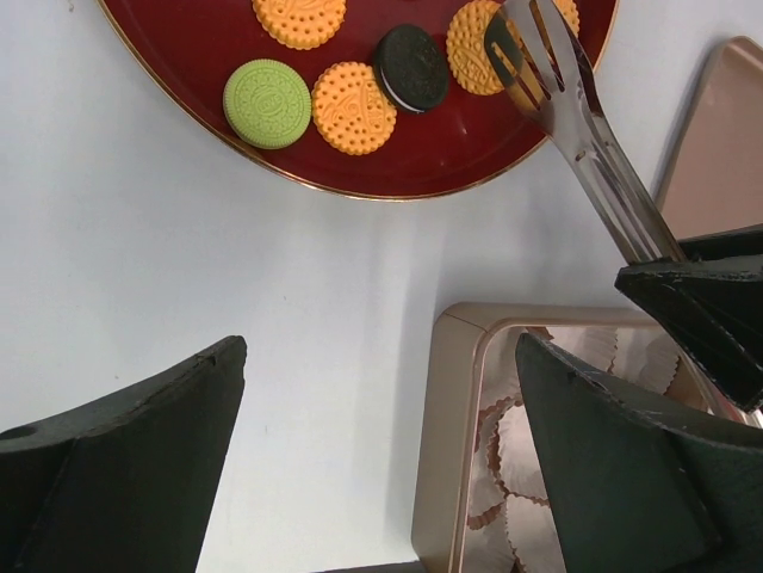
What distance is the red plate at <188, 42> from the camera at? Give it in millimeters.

The camera sees the red plate at <188, 42> at a depth of 229 millimeters.

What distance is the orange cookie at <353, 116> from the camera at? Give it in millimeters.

The camera sees the orange cookie at <353, 116> at a depth of 249 millimeters.

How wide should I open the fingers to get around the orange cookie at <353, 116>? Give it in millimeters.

Edge to edge, the orange cookie at <353, 116> spans 41 millimeters.

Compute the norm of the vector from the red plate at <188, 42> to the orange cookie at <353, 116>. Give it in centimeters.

Measured in 3D, the distance from the red plate at <188, 42> to the orange cookie at <353, 116> is 8.8 centimeters.

